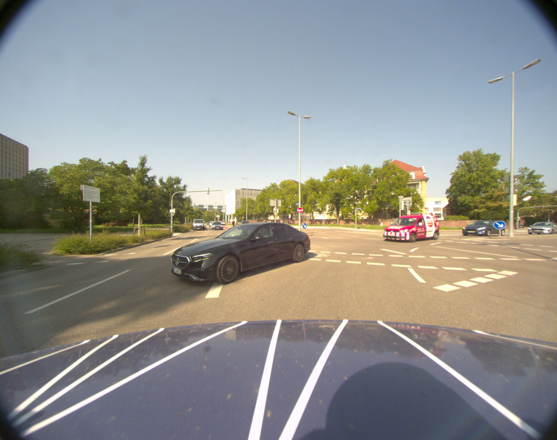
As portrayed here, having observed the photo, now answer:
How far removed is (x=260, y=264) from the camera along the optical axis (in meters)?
5.52

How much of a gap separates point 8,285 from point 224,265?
20.7 feet

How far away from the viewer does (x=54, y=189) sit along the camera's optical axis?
17965mm

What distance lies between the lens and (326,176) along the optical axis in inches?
2467

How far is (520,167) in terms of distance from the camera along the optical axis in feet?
160

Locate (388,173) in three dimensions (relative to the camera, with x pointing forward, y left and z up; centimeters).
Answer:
(5406, -3014, 1336)

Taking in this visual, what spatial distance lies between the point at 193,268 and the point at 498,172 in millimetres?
75986

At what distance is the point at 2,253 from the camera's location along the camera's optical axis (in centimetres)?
632

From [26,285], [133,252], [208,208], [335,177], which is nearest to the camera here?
[26,285]

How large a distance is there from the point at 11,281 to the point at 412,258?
1356 centimetres

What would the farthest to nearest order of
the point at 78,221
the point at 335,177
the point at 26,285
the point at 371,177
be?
the point at 335,177 > the point at 371,177 > the point at 78,221 > the point at 26,285

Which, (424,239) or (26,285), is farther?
(424,239)

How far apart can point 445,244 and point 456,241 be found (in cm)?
196

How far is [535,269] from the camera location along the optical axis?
6.09 meters

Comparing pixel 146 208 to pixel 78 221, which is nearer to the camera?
pixel 146 208

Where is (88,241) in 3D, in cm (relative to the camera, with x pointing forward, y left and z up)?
(963, 941, -94)

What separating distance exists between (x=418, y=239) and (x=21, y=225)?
132ft

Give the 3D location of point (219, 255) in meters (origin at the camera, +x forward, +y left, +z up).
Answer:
(4.64, 1.42, -0.79)

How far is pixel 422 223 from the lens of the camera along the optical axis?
43.4 feet

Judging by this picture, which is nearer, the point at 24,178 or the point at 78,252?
the point at 78,252

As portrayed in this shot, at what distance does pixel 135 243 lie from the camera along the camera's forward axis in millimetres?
13529

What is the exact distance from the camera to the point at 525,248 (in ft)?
32.1

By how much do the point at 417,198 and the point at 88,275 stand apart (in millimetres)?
62854
